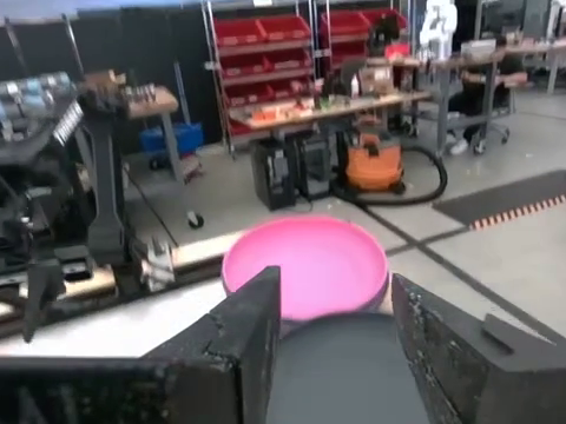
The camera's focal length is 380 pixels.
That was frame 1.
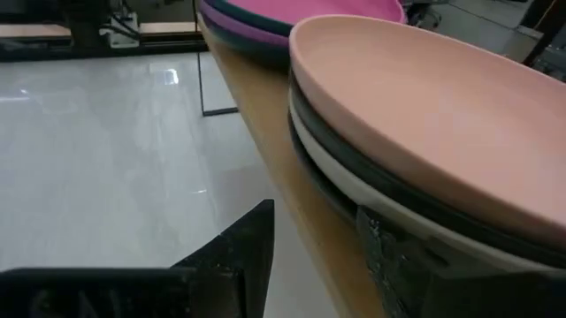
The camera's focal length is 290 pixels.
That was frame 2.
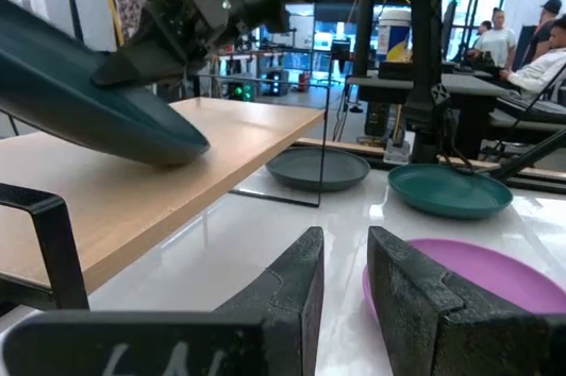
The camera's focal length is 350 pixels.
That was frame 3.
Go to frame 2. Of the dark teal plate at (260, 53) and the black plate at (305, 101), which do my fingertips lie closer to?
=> The black plate.
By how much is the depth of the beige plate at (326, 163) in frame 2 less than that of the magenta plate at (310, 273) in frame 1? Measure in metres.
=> 0.369 metres.
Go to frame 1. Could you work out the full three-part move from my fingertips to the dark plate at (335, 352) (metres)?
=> Right 0.028 metres; down 0.190 metres; forward 0.191 metres.
